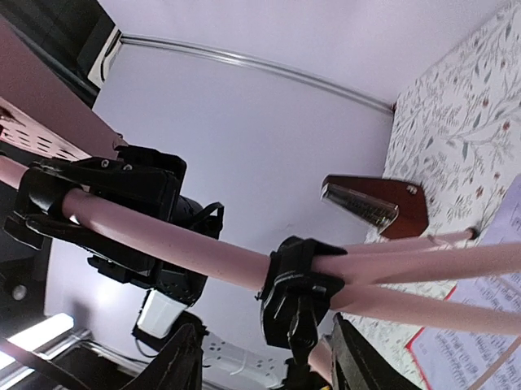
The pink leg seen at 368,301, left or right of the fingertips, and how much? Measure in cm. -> About 5.2 centimeters to the right.
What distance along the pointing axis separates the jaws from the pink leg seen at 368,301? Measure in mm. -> About 27 millimeters along the axis.
